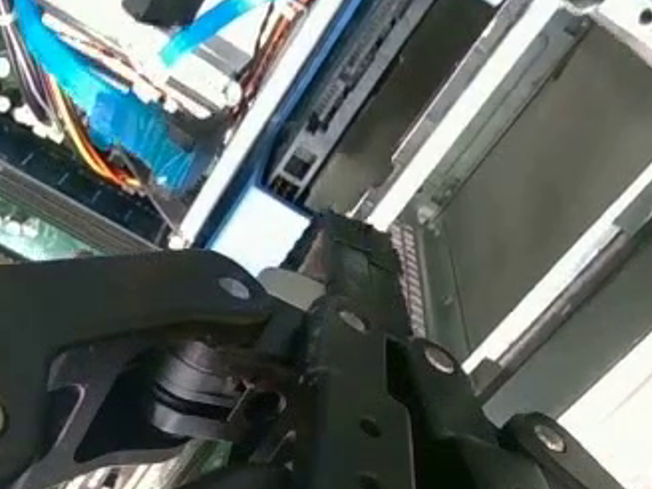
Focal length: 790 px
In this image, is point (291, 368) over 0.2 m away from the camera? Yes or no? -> No.
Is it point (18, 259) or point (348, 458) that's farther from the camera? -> point (18, 259)
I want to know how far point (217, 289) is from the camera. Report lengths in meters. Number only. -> 0.110
